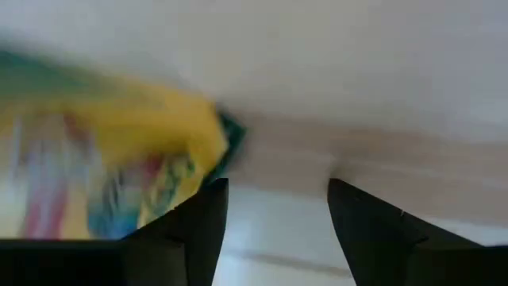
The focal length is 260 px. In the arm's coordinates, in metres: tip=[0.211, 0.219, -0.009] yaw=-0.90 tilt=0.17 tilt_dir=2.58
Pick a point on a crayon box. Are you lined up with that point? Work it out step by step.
Crayon box: pixel (112, 175)
Going straight down, the gripper lands at: (281, 175)
Error right in the picture: about -0.082 m
Error up in the picture: about -0.004 m
Picture right, in the arm's axes = (cos(yaw), sin(yaw)) = (cos(-0.90), sin(-0.90)) = (0.622, -0.783)
Picture up, in the arm's axes = (-sin(yaw), cos(yaw)) = (0.783, 0.622)
Move = error right * picture right + error up * picture up = -0.082 * (0.622, -0.783) + (-0.004) * (0.783, 0.622) = (-0.054, 0.062) m
Target = tip + move = (0.211, 0.219) + (-0.054, 0.062) = (0.157, 0.281) m
Distance to move = sqrt((-0.054)^2 + 0.062^2) = 0.082 m
Lined up (within 0.02 m)? 0.082 >= 0.02, so no
